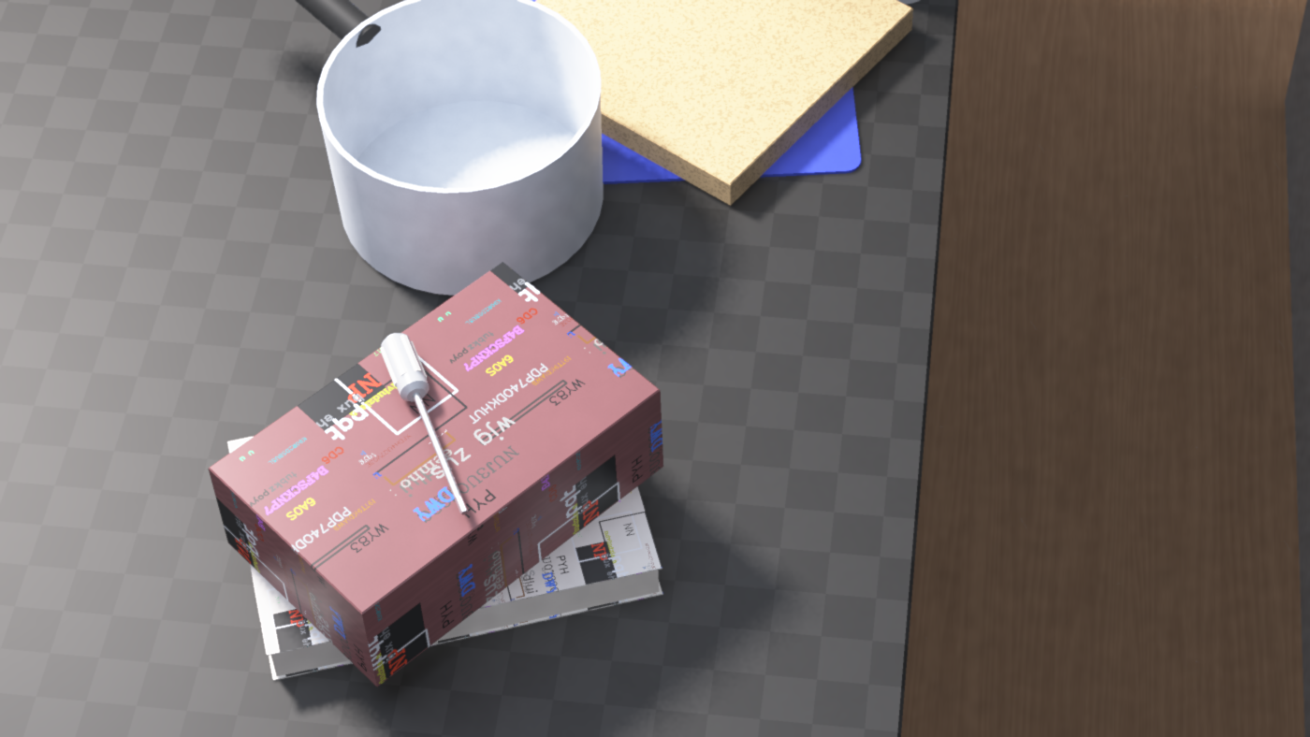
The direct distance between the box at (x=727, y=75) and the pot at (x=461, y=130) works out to 0.6 ft.
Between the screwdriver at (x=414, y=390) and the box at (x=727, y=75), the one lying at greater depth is the box.
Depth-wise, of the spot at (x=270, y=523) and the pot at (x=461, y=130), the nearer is the spot at (x=270, y=523).
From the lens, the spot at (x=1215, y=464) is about 7.8 ft away.
